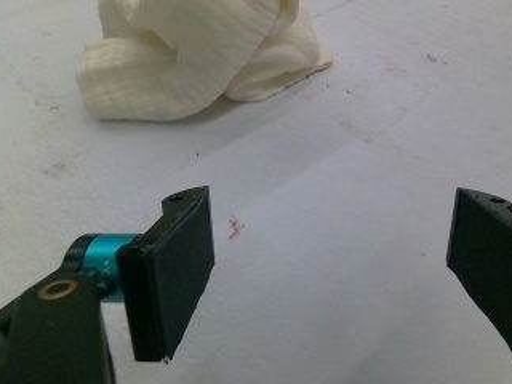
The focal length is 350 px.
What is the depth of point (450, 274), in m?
0.148
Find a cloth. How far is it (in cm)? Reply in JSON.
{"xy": [199, 55], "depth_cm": 18.0}
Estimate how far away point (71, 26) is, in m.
0.281
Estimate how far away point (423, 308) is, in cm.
13.9
